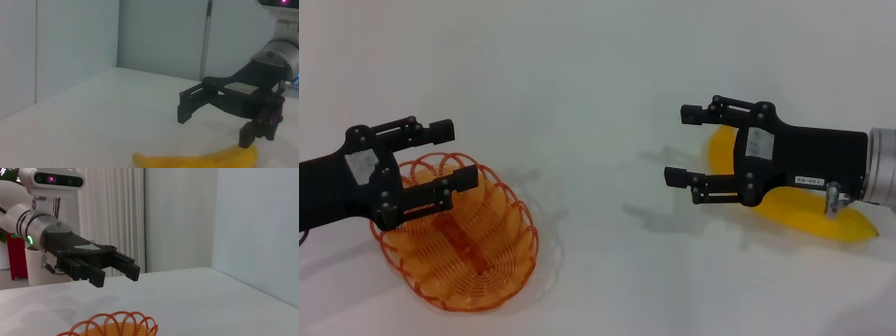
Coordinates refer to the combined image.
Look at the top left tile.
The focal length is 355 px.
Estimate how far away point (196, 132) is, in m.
0.631
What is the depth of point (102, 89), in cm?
84.3
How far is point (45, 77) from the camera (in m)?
0.744
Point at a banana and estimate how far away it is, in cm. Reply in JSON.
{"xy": [199, 164], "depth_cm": 46.1}
